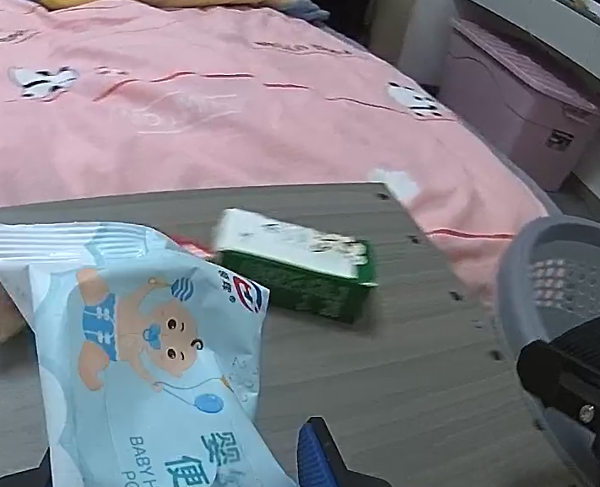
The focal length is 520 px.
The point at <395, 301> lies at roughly 294 millimetres from the camera.
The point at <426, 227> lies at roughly 540 millimetres from the camera.
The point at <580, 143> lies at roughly 1882 millimetres from the camera.
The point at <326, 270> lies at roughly 254 millimetres from the camera.
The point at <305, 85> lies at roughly 657 millimetres from the camera.
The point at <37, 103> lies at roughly 509 millimetres from the camera.
